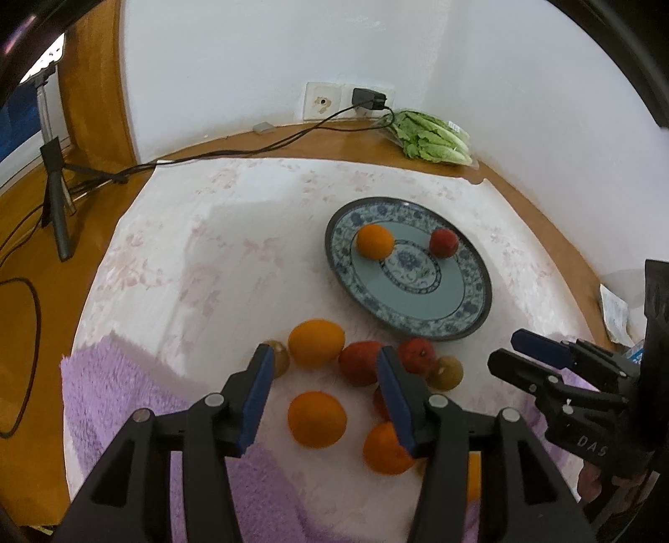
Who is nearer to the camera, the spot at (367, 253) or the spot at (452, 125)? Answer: The spot at (367, 253)
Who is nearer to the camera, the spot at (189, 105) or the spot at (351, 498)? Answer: The spot at (351, 498)
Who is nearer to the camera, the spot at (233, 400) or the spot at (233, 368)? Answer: The spot at (233, 400)
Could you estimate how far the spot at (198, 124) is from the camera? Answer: Around 334 millimetres
